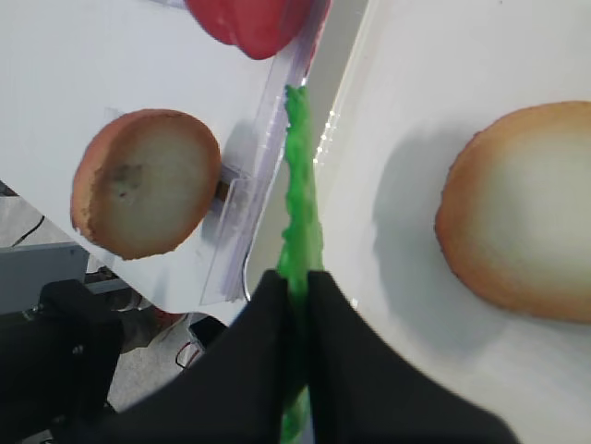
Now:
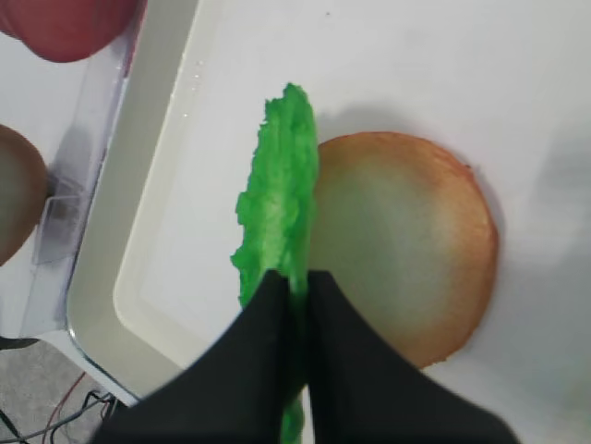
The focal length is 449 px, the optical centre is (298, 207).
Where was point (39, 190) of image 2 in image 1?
[214, 176]
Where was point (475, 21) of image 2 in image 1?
out of view
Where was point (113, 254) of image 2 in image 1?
[275, 233]
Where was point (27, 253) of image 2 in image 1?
[190, 238]
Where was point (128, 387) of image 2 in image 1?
hidden
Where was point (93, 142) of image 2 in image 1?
[257, 135]
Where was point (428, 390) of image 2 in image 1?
on the gripper
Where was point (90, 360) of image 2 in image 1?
hidden
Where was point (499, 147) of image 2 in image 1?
out of view
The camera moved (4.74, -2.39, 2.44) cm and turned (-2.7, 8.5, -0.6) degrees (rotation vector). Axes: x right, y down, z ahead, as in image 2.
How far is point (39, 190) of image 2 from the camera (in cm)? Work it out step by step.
In image 1: (214, 176)
Lens distortion: small
With the camera's turn undone = (214, 176) rotated by (2.7, -8.5, 0.6) degrees = (142, 152)
Parallax in x = 142 - 39 = 103 px
Pixels from centre = 142 - 298 = -156 px
Depth = (focal length · move right - pixels from centre · move ahead) / parallax = (449 · 4.74 - (-156) · 2.44) / 103 = (2128.26 - (-380.64)) / 103 = 2508.9 / 103 = 24.4 cm
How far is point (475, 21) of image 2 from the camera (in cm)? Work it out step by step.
In image 1: out of view, so can't triangulate
Depth by eye ≈ 17.5 cm
